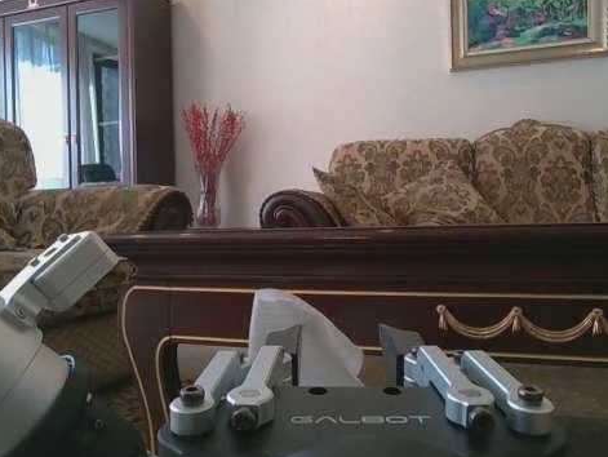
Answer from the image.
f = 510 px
**Could you check which is nearer to the camera, the spot at column 536, row 124 or the spot at column 149, row 34? Use a full sentence.**
Of the spot at column 536, row 124 and the spot at column 149, row 34, the camera is closer to the spot at column 536, row 124.

**Tell me the distance from the viewpoint to the spot at column 387, row 92. I need it in m. Use a full sentence.**
The spot at column 387, row 92 lies at roughly 2.9 meters from the camera.

**Next, the distance between the spot at column 149, row 34 and the spot at column 362, row 18. I need it in m. Use a full sentence.**
The actual distance between the spot at column 149, row 34 and the spot at column 362, row 18 is close to 1.3 meters.

**how far is it the spot at column 536, row 124 to the spot at column 387, row 92
I need it in m. Use a full sentence.**
A straight line from the spot at column 536, row 124 to the spot at column 387, row 92 would be 0.8 meters long.

